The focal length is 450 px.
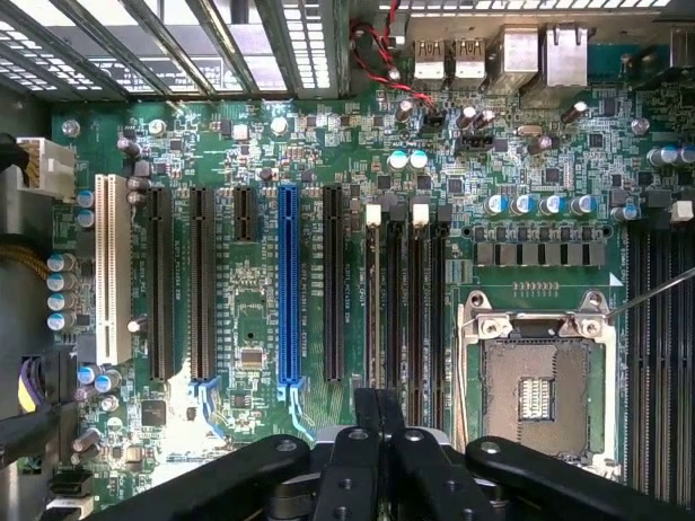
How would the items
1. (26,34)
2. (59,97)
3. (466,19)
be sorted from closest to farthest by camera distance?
(26,34)
(466,19)
(59,97)

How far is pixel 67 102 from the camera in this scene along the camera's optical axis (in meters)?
0.211

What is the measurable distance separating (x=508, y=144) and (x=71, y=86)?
200mm

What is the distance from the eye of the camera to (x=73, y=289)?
0.208 meters

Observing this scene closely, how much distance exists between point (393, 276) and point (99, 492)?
176 millimetres

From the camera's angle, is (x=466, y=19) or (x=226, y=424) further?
(x=226, y=424)

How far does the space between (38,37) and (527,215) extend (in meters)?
0.209

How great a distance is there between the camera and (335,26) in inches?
5.82

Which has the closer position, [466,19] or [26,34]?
[26,34]

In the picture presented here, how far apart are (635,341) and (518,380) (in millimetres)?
57

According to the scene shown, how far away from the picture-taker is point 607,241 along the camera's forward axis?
21.0 cm

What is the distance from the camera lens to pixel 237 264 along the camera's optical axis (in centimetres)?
21.1

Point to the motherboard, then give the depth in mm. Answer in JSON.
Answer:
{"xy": [319, 159], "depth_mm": 211}

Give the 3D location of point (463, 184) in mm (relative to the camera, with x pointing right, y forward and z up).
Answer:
(54, 210, 36)

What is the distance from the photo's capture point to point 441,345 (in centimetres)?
20.7

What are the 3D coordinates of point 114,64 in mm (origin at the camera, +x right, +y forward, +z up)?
(-94, 177, 79)

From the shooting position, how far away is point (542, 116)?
21.0 cm

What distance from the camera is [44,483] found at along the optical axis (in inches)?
8.03
